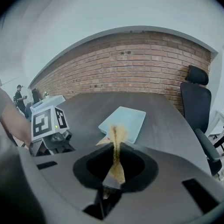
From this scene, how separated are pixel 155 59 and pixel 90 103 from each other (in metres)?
0.781

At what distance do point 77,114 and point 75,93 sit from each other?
775mm

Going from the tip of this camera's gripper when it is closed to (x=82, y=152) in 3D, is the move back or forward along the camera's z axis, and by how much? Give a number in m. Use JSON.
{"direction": "back", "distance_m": 0.038}

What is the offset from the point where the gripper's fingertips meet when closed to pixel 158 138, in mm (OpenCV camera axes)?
(189, 60, 118)

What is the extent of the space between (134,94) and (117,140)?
64.2 centimetres

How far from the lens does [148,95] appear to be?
612 millimetres

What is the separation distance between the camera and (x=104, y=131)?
0.277 meters

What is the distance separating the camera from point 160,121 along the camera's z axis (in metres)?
0.302

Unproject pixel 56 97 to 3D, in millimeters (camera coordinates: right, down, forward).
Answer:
(-1079, -276, 1076)

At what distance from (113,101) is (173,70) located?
70.6 centimetres

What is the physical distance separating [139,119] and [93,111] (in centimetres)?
30.5

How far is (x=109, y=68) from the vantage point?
67.7 centimetres

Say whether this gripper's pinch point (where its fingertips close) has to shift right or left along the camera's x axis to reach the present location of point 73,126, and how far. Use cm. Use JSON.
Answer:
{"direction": "left", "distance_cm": 22.0}

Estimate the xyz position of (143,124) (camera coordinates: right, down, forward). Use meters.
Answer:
(0.158, 0.061, 0.307)

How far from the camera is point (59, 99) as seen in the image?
3.540ft

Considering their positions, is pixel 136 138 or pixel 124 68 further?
pixel 124 68

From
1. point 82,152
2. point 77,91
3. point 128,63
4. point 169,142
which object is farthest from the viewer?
point 77,91

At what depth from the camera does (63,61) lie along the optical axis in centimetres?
77.7

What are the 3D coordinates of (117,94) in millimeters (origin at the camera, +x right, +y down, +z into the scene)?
(63, -189, 705)

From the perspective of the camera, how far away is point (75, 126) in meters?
0.343

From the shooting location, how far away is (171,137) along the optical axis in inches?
8.31

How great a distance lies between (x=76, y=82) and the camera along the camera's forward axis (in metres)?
0.917

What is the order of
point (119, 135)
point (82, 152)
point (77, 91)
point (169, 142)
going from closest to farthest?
point (82, 152) < point (119, 135) < point (169, 142) < point (77, 91)

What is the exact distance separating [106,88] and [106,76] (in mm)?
152

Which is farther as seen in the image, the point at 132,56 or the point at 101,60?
the point at 101,60

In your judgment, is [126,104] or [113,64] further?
[113,64]

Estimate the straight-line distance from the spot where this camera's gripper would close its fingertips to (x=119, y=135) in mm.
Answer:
17
